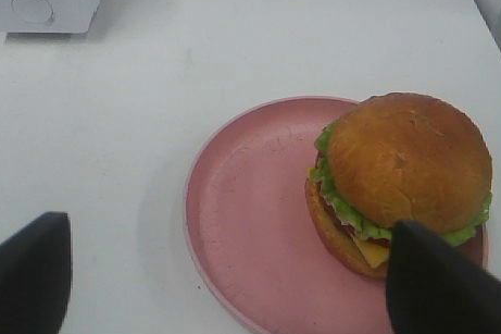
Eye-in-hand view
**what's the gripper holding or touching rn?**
nothing between the fingers

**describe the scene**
A burger with lettuce and cheese sits on the right side of a pink round plate on a white tabletop. Two dark, blurry gripper fingers show at the lower left and right edges, and part of a grey object is visible at the top left.

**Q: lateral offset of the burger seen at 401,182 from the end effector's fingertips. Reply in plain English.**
8.7 centimeters right to line up with the burger seen at 401,182.

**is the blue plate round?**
It's round, but the plate is pink, not blue.

